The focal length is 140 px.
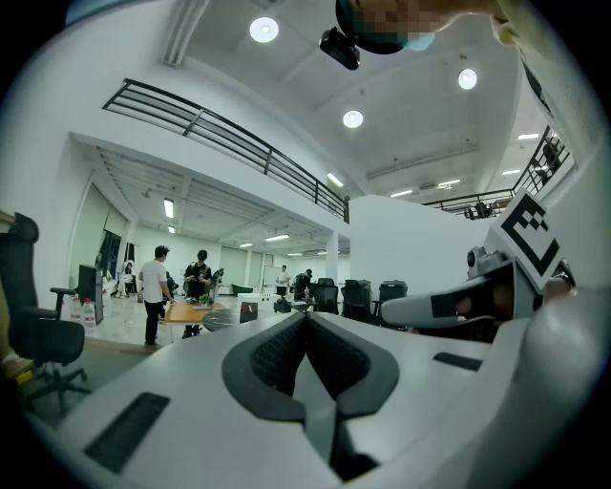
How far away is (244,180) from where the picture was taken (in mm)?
2162

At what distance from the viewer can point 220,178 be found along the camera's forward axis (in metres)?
1.85

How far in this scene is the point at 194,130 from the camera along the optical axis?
1616mm

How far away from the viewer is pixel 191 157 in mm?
1514
